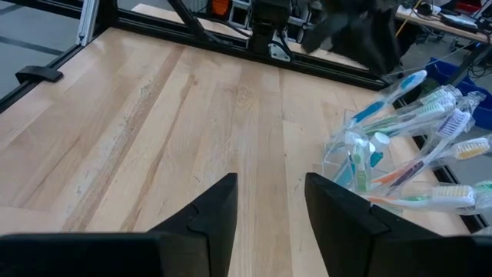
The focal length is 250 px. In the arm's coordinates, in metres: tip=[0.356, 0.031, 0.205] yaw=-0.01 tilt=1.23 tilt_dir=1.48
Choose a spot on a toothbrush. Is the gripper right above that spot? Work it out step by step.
Toothbrush: pixel (453, 125)
Going straight down, the gripper lands: below the image
Error right in the image ≈ 0.223 m
Error up in the image ≈ 0.138 m
Image right, in the arm's axes = (cos(yaw), sin(yaw)) = (cos(-0.01), sin(-0.01)) = (1.000, -0.010)
Image up, in the arm's axes = (-sin(yaw), cos(yaw)) = (0.010, 1.000)
Move = error right · image right + error up · image up = 0.223 · (1.000, -0.010) + 0.138 · (0.010, 1.000) = (0.224, 0.136) m
New position = tip + move = (0.356, 0.031) + (0.224, 0.136) = (0.580, 0.167) m
Distance to move = √(0.224² + 0.136²) = 0.262 m
Lined up (within 0.02 m)? 0.262 ≥ 0.02, so no
